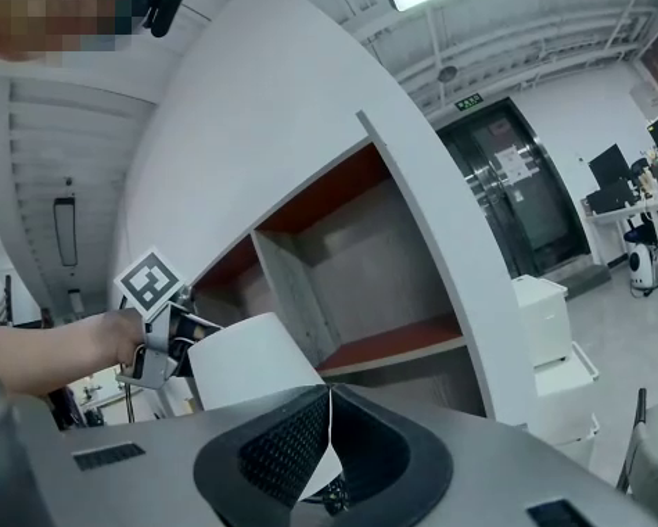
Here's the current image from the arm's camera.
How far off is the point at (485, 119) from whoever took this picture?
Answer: ~2.207 m.
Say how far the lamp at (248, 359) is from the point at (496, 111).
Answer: ~3.835 m.
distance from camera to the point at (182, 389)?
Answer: ~0.852 m.
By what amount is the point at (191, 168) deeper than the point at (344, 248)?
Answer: ~0.303 m.
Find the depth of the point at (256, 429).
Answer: ~0.059 m.
